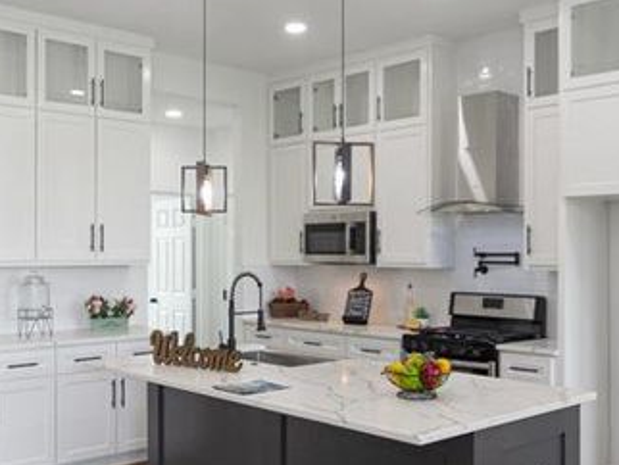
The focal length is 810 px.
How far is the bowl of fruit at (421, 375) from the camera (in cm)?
326.2
